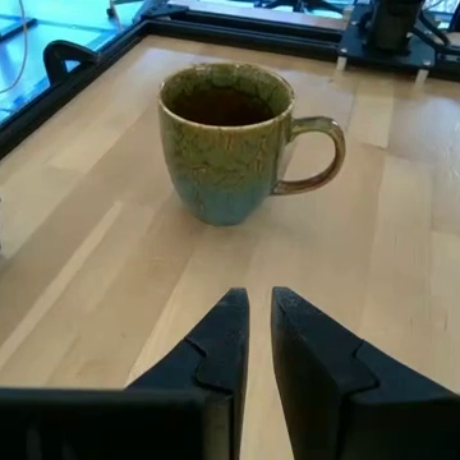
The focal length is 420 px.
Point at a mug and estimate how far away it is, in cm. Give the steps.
Location: (222, 109)
Opposite edges: (216, 64), (274, 195)
Span in pixels = sqrt((274 - 216)^2 + (195 - 64)^2) = 143 px
Real span: about 11.8 cm
Depth = focal length * real span / span in pixels = 420 * 11.8 / 143 = 34.7 cm
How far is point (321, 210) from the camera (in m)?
0.382
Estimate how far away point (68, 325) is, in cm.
30.0
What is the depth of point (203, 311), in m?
0.308
